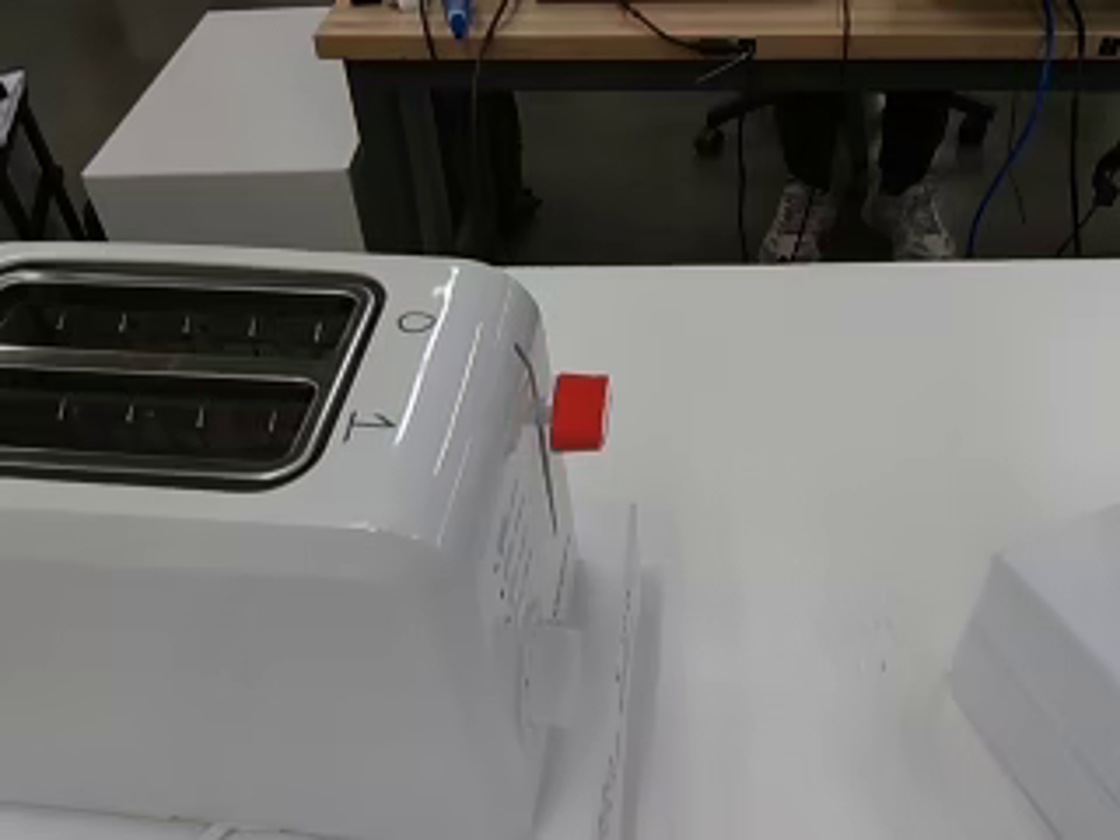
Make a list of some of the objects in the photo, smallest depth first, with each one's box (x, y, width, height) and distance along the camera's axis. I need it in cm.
- white toaster: [0, 245, 578, 595]; 30.9 cm
- white box: [952, 508, 168, 332]; 44.1 cm
- wooden desk: [315, 0, 529, 63]; 120.0 cm
- black cable: [616, 0, 140, 60]; 121.1 cm
- white box: [84, 7, 280, 245]; 154.3 cm
- office chair: [693, 94, 305, 64]; 245.8 cm

